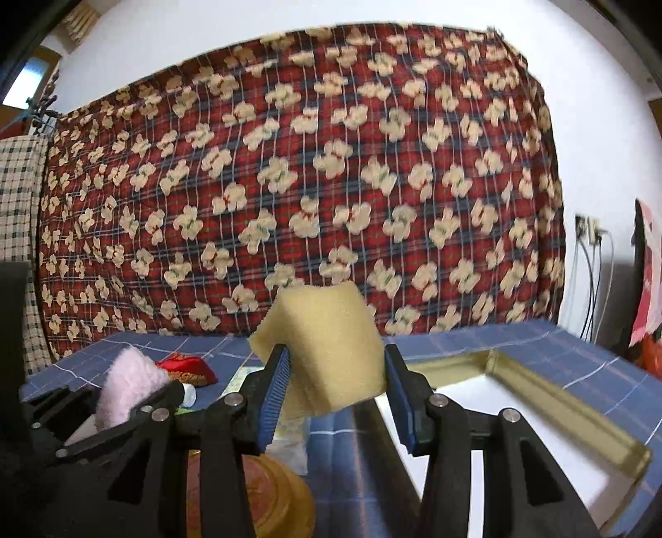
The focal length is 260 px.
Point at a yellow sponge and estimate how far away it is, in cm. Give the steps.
Location: (327, 327)
Opposite edges: (295, 286), (339, 409)
Span in the image = sqrt((339 - 295)^2 + (409 - 286)^2) = 131 px
True span: about 5.6 cm
Depth = focal length * true span / span in the image = 260 * 5.6 / 131 = 11.1 cm
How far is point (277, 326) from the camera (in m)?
0.114
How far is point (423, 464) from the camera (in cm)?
17.9
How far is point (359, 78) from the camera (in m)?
0.432
